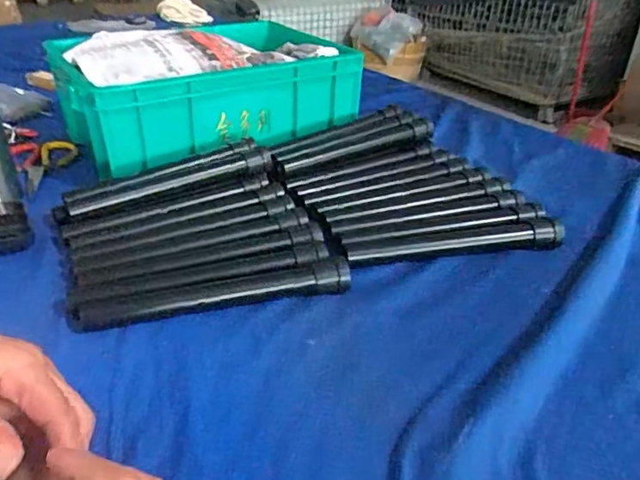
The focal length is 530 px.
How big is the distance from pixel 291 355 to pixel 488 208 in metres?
0.319

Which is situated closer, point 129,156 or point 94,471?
point 94,471

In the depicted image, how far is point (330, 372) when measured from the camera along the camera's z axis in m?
0.432

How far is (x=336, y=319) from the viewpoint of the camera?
48.7cm

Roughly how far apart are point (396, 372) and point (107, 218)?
0.365 meters

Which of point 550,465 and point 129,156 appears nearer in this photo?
point 550,465

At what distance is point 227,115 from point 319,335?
370 millimetres

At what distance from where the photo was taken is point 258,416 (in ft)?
1.305

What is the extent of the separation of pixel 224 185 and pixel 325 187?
128 millimetres

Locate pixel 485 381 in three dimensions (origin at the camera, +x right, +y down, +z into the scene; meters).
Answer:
(0.132, 0.113, 0.421)

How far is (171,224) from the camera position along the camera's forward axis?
1.935ft

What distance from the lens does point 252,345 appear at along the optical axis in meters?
0.456

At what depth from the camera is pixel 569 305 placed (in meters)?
0.508

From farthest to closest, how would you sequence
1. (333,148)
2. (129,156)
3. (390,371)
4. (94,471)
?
1. (333,148)
2. (129,156)
3. (390,371)
4. (94,471)

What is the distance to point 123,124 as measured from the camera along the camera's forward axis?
2.101 ft

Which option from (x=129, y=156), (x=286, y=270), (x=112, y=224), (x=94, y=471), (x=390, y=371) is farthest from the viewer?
(x=129, y=156)

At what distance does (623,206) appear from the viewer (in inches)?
26.34

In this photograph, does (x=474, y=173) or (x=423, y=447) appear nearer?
(x=423, y=447)

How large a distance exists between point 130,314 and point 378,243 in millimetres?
264

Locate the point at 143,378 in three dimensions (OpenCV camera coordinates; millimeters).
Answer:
(-143, 112, 425)

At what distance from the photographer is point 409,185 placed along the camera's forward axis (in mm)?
685

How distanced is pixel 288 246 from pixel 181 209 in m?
0.150

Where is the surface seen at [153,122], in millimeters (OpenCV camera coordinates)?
(-210, -148, 664)
